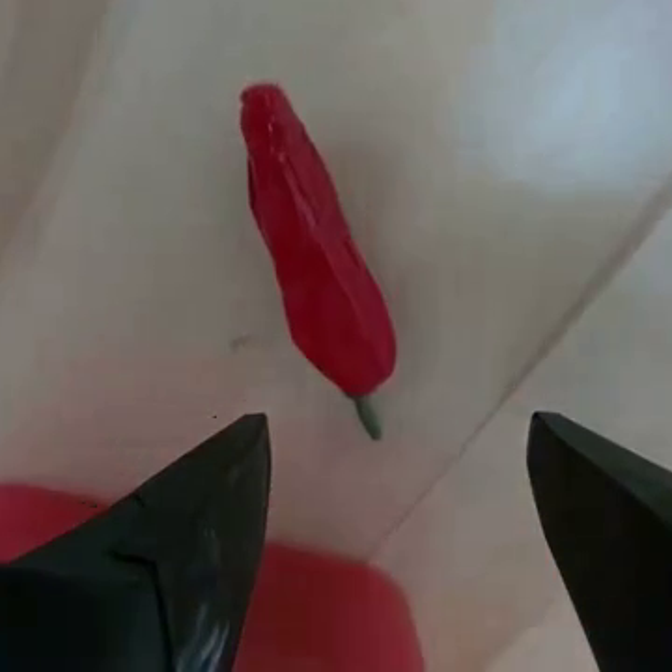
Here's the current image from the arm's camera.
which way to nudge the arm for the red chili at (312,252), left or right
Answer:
To center on the red chili at (312,252), the arm must translate left.
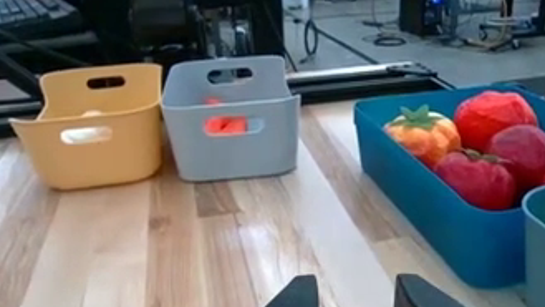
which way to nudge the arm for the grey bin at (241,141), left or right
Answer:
To center on the grey bin at (241,141), the arm must translate left.
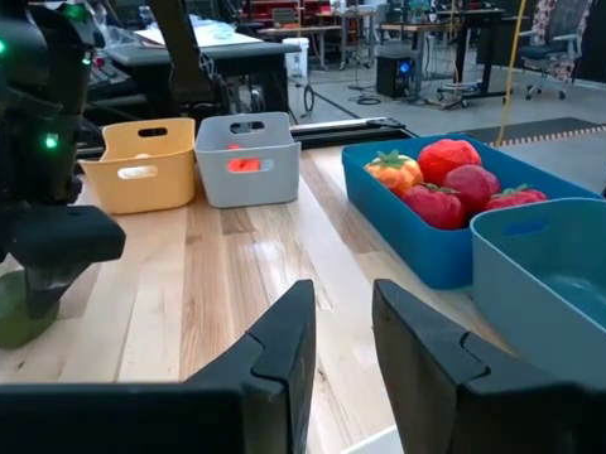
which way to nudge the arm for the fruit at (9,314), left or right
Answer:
To center on the fruit at (9,314), the arm must translate left.
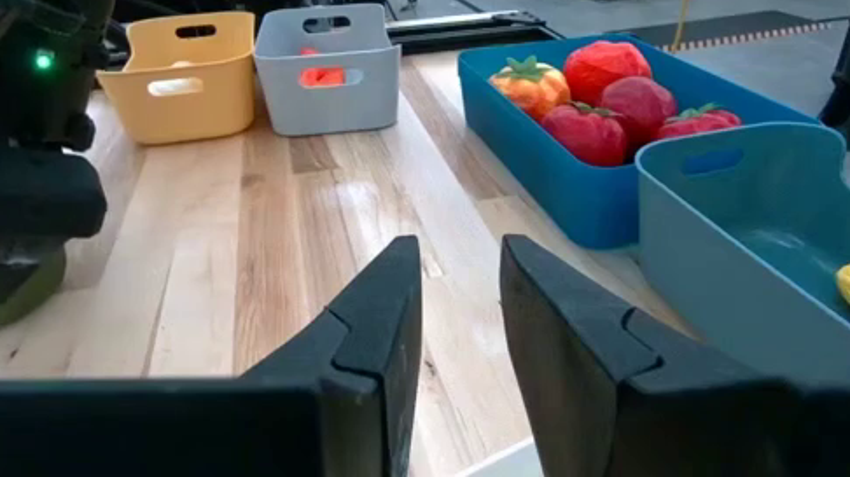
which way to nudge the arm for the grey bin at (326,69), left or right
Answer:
To center on the grey bin at (326,69), the arm must translate left.
